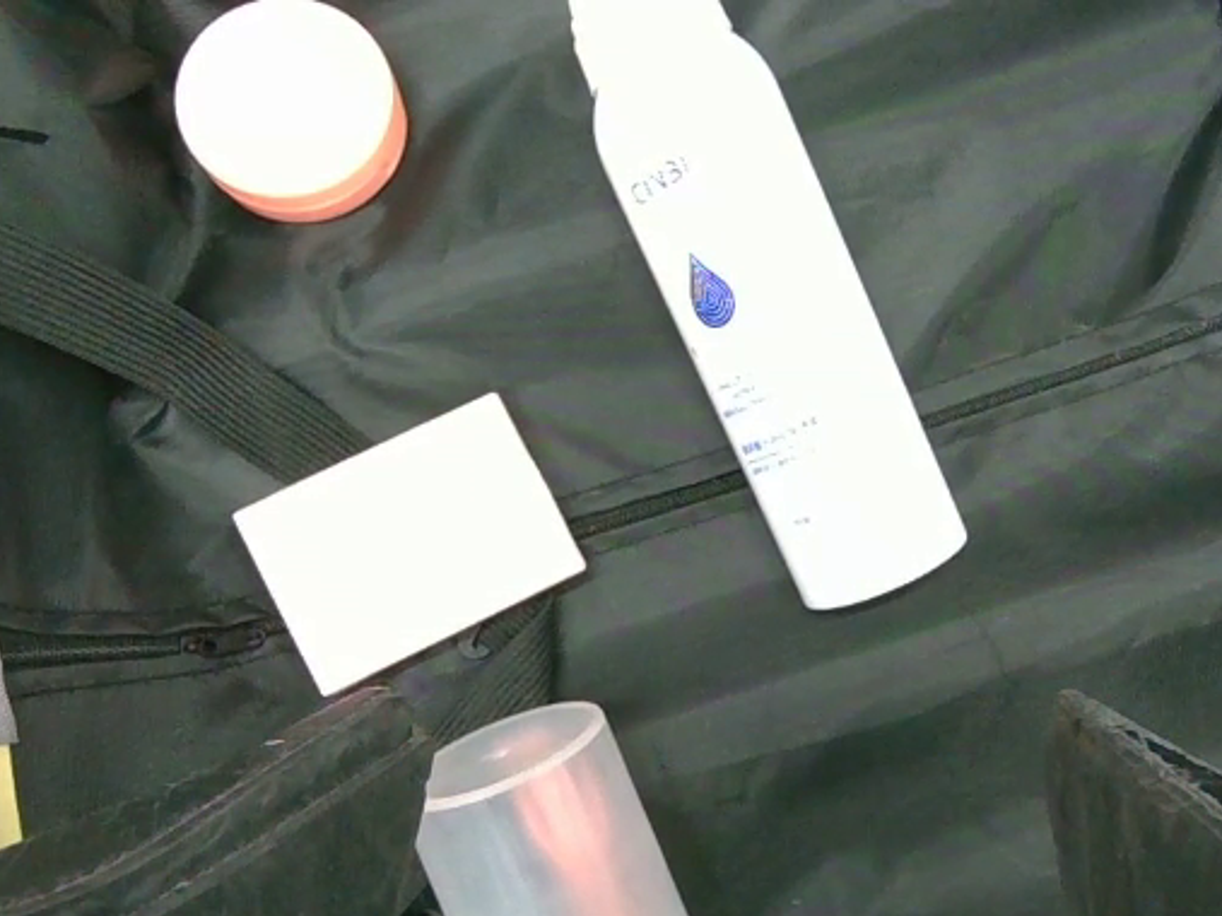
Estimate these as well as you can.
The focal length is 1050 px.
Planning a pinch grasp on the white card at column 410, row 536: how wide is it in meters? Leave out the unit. 0.052
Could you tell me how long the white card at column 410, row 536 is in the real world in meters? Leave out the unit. 0.074
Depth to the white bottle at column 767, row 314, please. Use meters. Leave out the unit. 0.234
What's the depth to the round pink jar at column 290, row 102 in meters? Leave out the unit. 0.267
